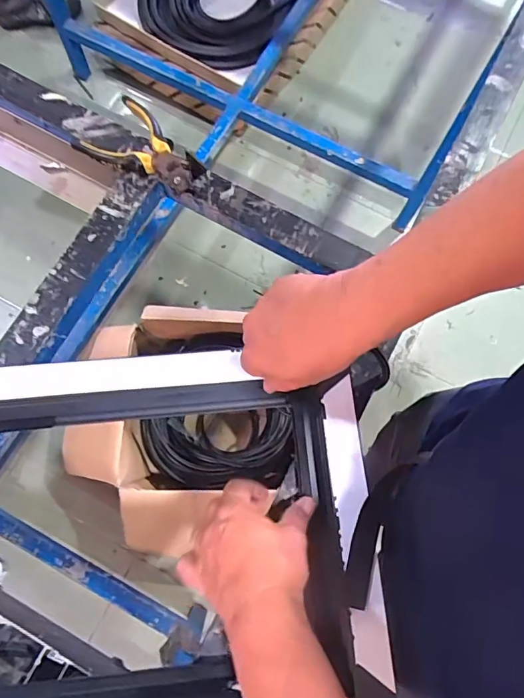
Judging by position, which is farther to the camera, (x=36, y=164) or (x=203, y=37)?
(x=203, y=37)

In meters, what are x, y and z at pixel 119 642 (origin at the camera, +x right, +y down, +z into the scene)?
(-0.358, 0.737, 1.168)

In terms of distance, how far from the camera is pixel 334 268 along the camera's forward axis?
0.55 m

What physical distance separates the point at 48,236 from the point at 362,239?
980 mm

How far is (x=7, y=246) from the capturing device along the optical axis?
4.528 ft

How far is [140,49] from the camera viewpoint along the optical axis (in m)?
1.44

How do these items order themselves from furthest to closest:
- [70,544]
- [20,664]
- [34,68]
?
[34,68] > [70,544] > [20,664]

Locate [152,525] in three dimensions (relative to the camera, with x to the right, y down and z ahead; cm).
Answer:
(-24.7, 39.9, 105.1)

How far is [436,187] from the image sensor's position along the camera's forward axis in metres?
0.57

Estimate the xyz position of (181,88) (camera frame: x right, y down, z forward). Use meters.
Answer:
(-0.243, -0.786, 1.401)

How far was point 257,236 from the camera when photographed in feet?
1.84

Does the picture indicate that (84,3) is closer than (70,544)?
No

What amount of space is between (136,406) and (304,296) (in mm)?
233

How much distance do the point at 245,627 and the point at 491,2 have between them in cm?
229.2

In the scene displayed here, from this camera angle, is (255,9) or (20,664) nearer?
(20,664)

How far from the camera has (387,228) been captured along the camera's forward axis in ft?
4.93

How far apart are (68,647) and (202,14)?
5.719ft

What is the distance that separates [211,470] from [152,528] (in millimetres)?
181

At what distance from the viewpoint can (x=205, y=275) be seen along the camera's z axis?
4.635ft

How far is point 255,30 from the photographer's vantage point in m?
1.50

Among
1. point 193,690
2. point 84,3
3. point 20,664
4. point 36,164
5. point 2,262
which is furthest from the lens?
point 84,3

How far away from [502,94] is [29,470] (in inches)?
52.63

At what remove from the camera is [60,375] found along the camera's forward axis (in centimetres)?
44.3
